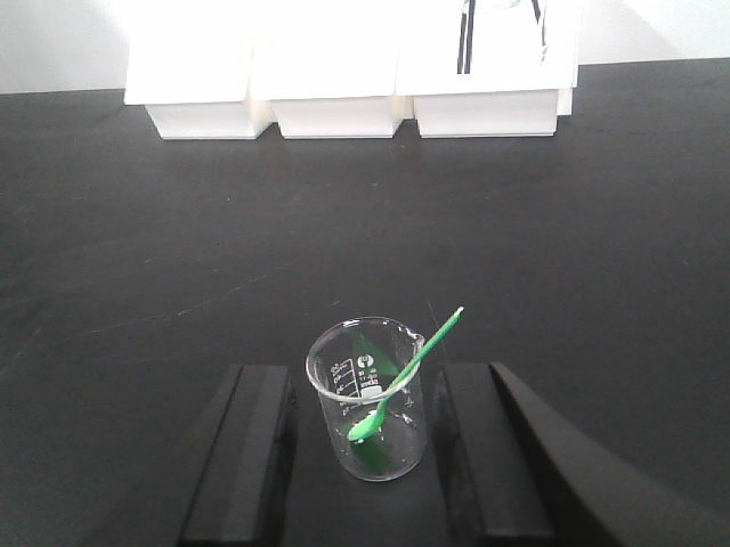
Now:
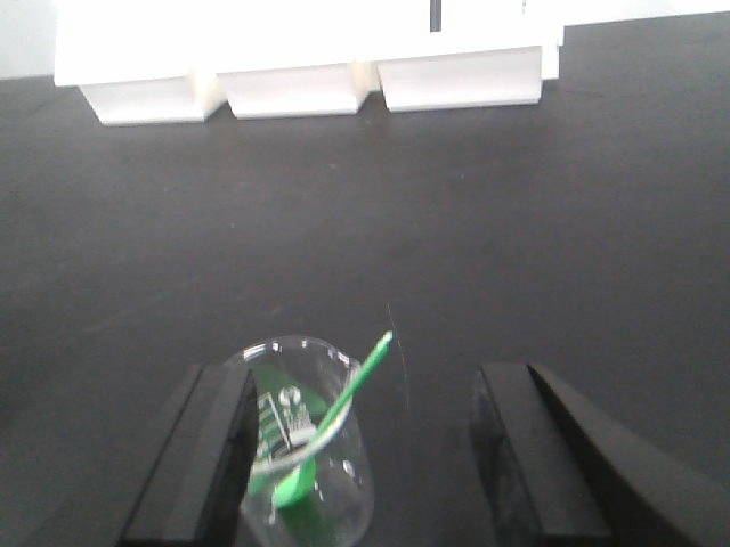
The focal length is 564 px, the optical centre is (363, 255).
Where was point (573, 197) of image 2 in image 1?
[582, 219]
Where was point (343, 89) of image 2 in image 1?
[382, 117]
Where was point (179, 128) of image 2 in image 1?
[233, 144]
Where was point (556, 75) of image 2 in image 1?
[569, 112]
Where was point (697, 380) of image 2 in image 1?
[676, 365]
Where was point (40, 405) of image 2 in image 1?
[148, 371]
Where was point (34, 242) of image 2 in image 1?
[118, 240]
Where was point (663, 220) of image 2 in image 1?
[656, 241]
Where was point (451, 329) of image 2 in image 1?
[481, 322]
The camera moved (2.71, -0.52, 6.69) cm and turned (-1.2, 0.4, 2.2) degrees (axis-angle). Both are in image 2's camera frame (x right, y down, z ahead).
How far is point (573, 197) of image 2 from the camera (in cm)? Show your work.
Match in image 1: (582, 219)
Lens distortion: small
Without the rotation = (582, 219) rotated by (1.2, -0.4, -2.2) degrees = (576, 199)
Parallax in x = 576 − 573 = 3 px, too small to triangulate
Estimated depth ≈ 34.4 cm
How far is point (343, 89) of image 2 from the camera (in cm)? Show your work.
Match in image 1: (382, 117)
Lens distortion: small
Without the rotation = (382, 117) rotated by (1.2, -0.4, -2.2) degrees = (373, 104)
Parallax in x = 373 − 343 = 30 px
Pixels from centre = 373 − 363 = 10 px
Depth = (focal length × move right − pixels from centre × move ahead) ÷ parallax = (564 × 2.71 − 10 × 6.69) ÷ 30 = (1528.44 − 66.9) ÷ 30 = 1461.54 ÷ 30 = 48.7 cm
